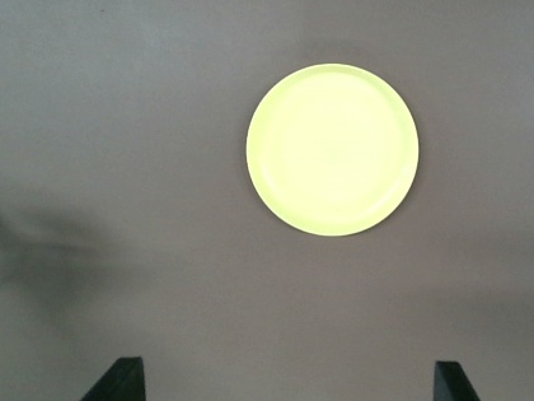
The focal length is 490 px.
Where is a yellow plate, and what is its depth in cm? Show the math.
Position in the image: (331, 150)
Opposite edges: (247, 149), (417, 149)
Apparent size = 417 - 247 = 170 px
Physical size ≈ 18.5 cm
Distance = focal length · physical size / apparent size = 490 · 18.5 / 170 = 53.3 cm
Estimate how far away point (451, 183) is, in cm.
54.8
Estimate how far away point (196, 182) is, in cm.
56.3
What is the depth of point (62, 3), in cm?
53.8
